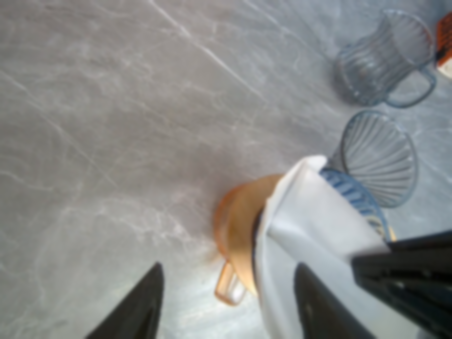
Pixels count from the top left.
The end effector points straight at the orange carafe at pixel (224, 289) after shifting 0.5 cm to the left and 10.2 cm down.
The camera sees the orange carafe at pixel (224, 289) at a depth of 19.2 cm.
